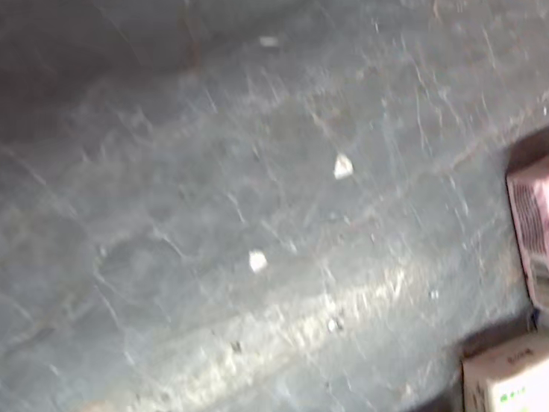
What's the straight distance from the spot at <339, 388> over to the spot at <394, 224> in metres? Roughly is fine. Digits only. 0.07
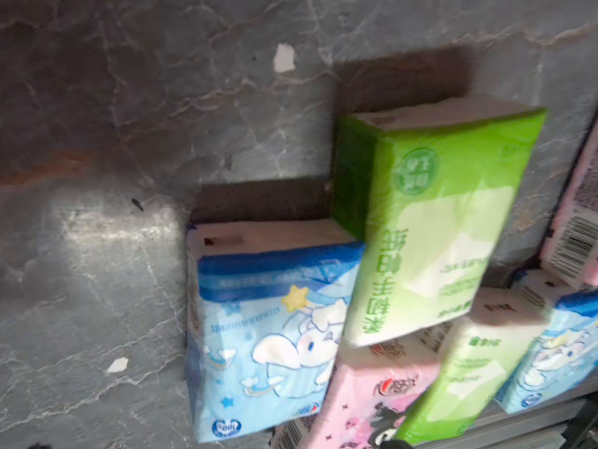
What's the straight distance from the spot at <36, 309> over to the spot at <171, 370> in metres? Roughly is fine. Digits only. 0.06
